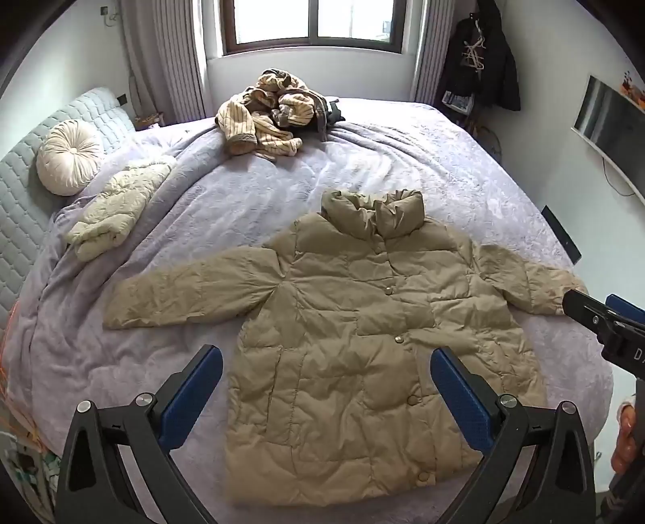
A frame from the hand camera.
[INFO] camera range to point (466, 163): 70.9 centimetres
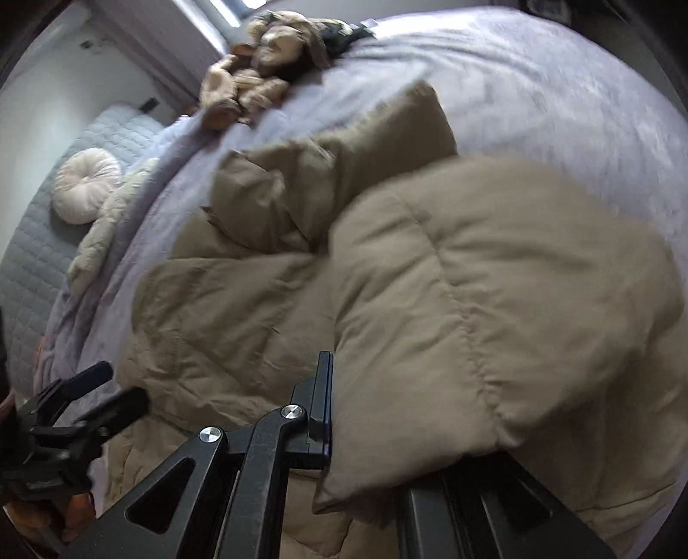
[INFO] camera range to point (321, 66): 44.6 centimetres
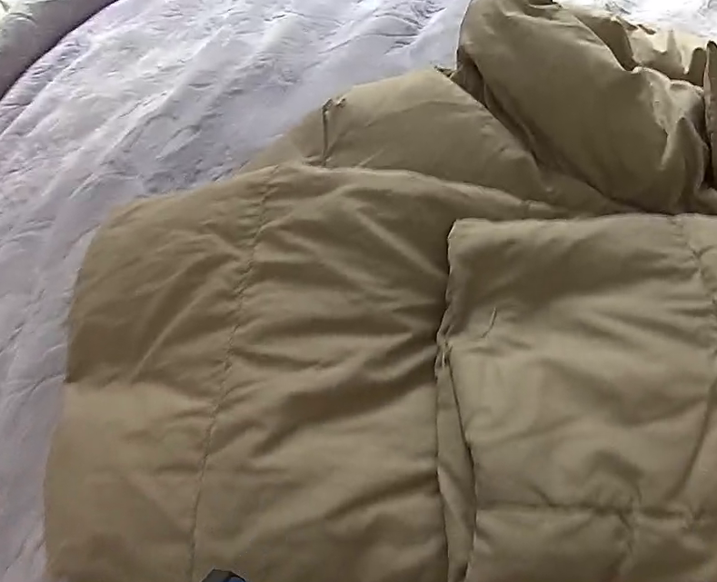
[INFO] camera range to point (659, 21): 35.6 centimetres
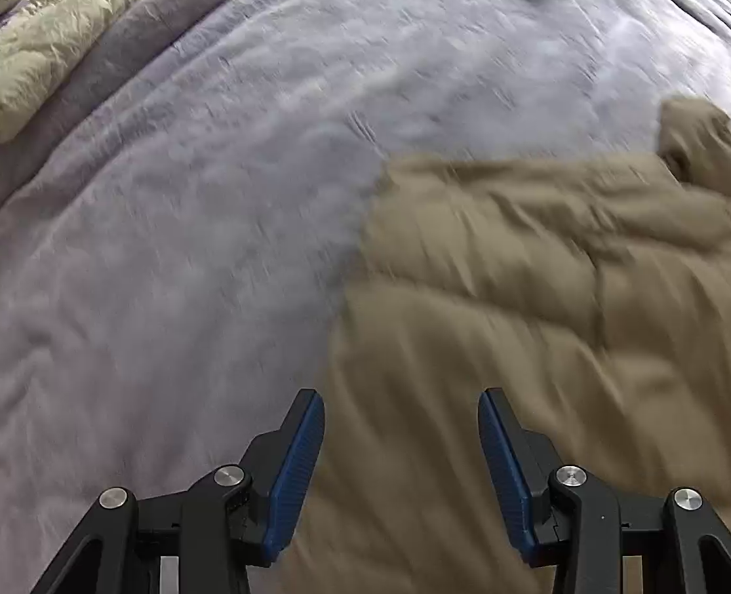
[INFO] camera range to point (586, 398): 14.0 centimetres
